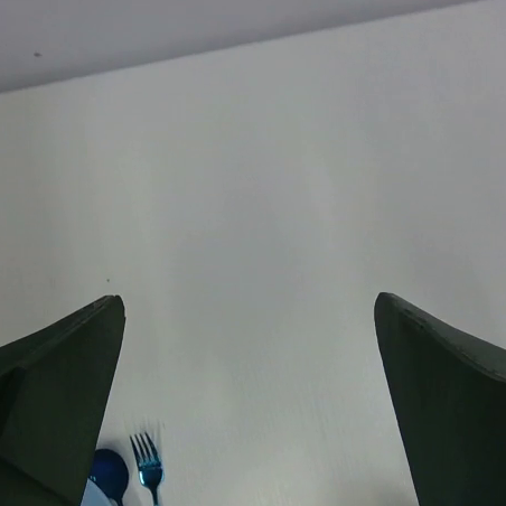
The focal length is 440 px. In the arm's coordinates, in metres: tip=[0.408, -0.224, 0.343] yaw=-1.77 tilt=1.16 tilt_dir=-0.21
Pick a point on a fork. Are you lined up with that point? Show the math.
Fork: pixel (148, 471)
Going straight down, the gripper lands at: (250, 355)
Gap right in the image ≈ -0.103 m
Gap up in the image ≈ -0.114 m
Image right, in the arm's axes = (cos(yaw), sin(yaw)) = (cos(-1.77), sin(-1.77)) = (-0.198, -0.980)
Image up, in the arm's axes = (-sin(yaw), cos(yaw)) = (0.980, -0.198)
Move = gap right × image right + gap up × image up = -0.103 × (-0.198, -0.980) + (-0.114) × (0.980, -0.198) = (-0.091, 0.124) m
Goal = tip + move = (0.408, -0.224) + (-0.091, 0.124) = (0.317, -0.100) m
Length of the move = √((-0.091)² + 0.124²) = 0.154 m
Lined up (within 0.02 m)? 0.154 ≥ 0.02, so no
